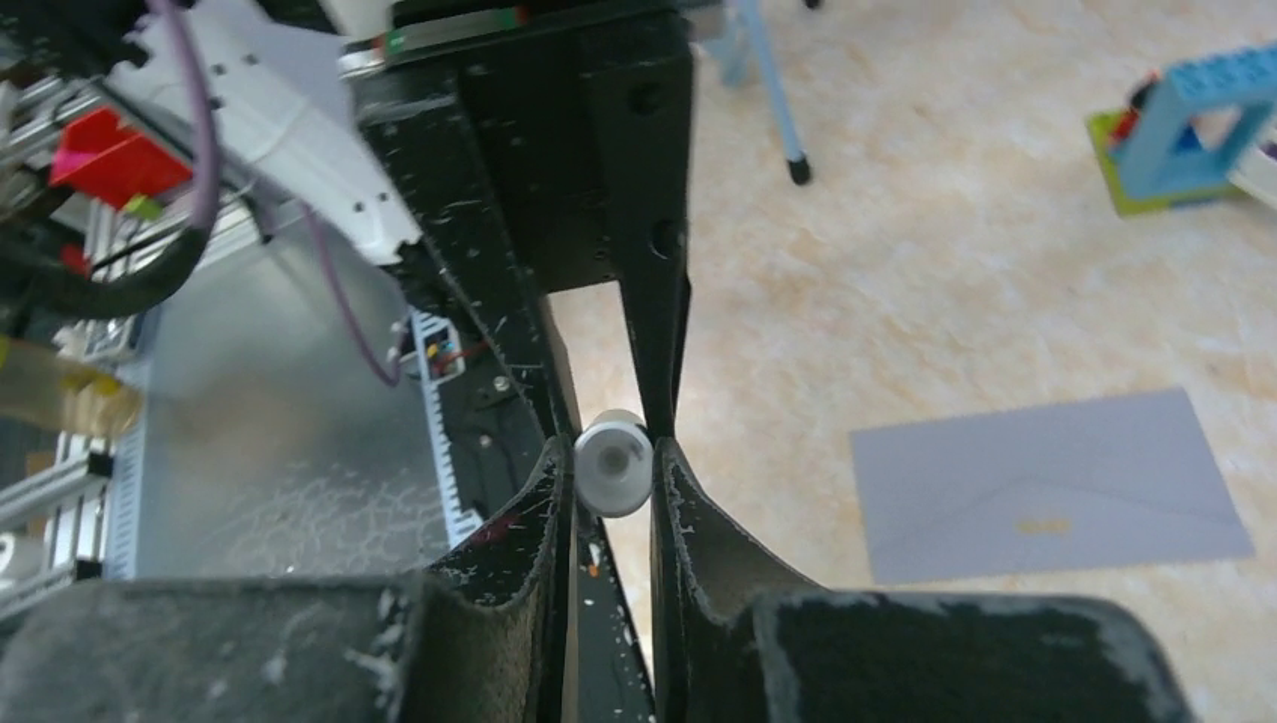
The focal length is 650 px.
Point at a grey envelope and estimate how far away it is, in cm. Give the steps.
Location: (1066, 485)
Opposite edges: (1046, 407), (1058, 568)
Span in the image = sqrt((1058 - 1046)^2 + (568 - 407)^2) = 161 px
True span ≈ 10.9 cm
Depth = focal length * true span / span in the image = 650 * 10.9 / 161 = 44.0 cm
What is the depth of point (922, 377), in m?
0.49
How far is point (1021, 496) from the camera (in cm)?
44.0
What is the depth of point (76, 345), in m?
0.78
